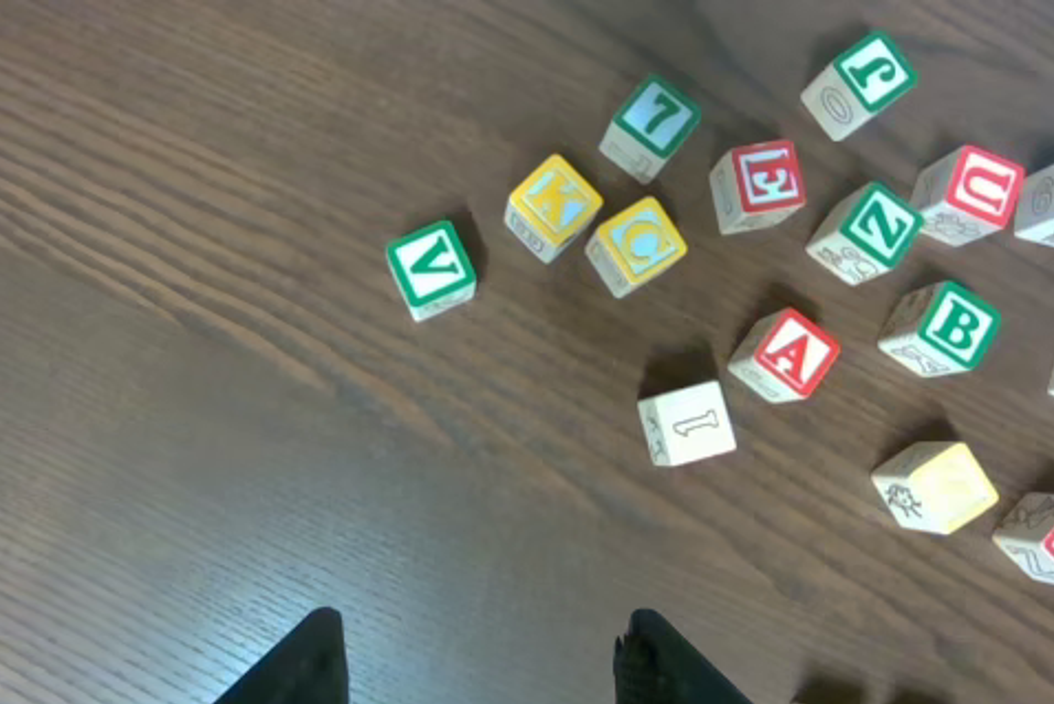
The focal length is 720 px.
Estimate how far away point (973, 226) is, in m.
0.320
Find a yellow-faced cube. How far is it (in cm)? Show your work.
Pixel: (636, 250)
Edge pixels: (599, 269), (671, 223)
Span in the image = sqrt((671 - 599)^2 + (269 - 223)^2) = 85 px
Real span ≈ 3.6 cm
Distance = focal length * real span / span in the image = 720 * 3.6 / 85 = 30.5 cm
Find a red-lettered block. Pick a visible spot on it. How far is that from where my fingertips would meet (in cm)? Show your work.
Where the fingertips would meet: pixel (469, 651), depth ≈ 9.5 cm
Red-lettered block: pixel (783, 360), depth ≈ 30.4 cm
Ahead = object depth - fingertip depth = 30.4 - 9.5 = 20.9 cm
Right of the fingertips ≈ 13.1 cm
Down from the fingertips ≈ -5.0 cm
Straight-line distance = sqrt(ahead^2 + right^2 + down^2) = sqrt(20.9^2 + 13.1^2 + (-5.0)^2) = 25.2 cm
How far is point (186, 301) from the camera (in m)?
0.327
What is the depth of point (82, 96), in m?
0.333
